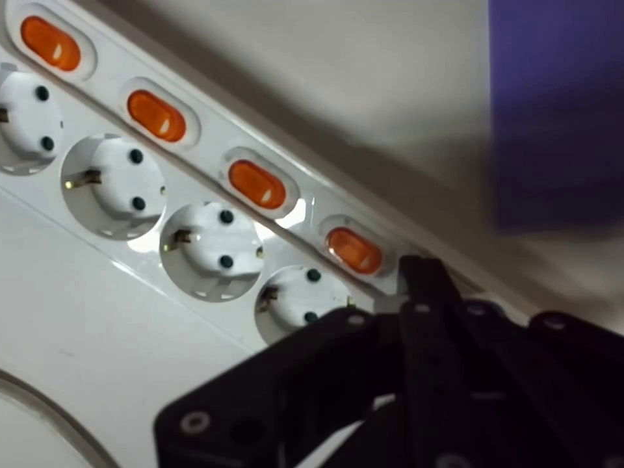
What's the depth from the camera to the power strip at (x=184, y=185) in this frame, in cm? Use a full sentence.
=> The z-distance from the camera to the power strip at (x=184, y=185) is 17.3cm.
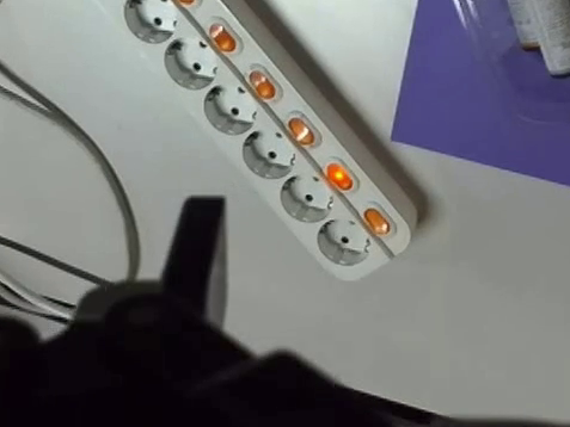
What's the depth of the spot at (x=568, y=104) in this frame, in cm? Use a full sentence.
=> The z-distance from the camera to the spot at (x=568, y=104) is 57.2cm.
